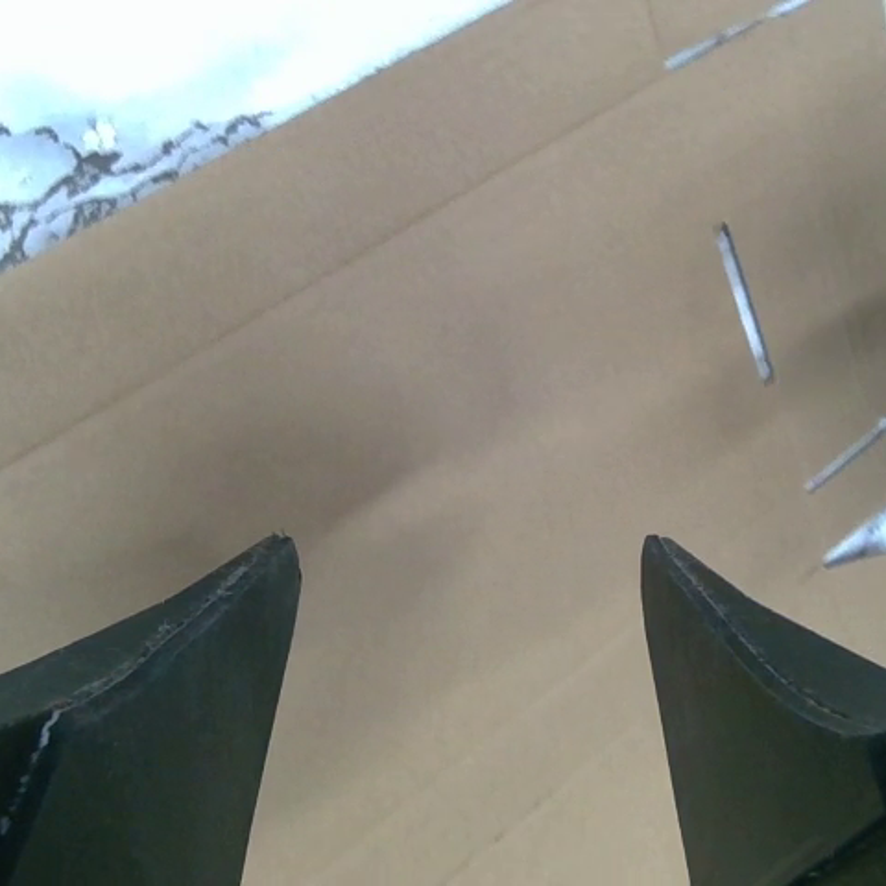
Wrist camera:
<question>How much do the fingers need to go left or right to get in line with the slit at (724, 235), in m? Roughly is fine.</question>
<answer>right: 0.07 m</answer>
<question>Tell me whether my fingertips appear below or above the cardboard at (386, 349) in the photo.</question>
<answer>below</answer>
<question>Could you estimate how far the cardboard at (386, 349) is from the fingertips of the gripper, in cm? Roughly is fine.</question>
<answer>5 cm</answer>
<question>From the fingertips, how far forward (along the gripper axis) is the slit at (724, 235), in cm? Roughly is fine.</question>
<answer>10 cm</answer>
